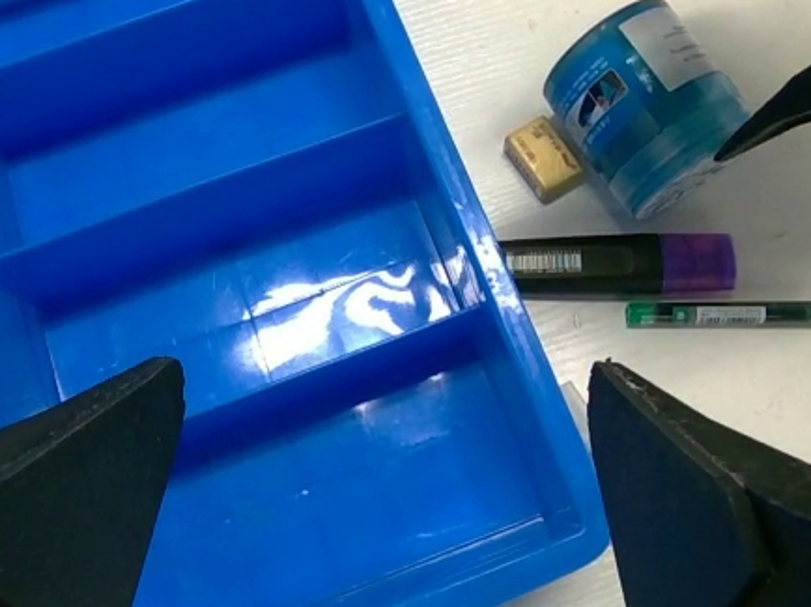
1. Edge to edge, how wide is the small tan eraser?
2.4 cm
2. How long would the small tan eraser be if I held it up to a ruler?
3.6 cm
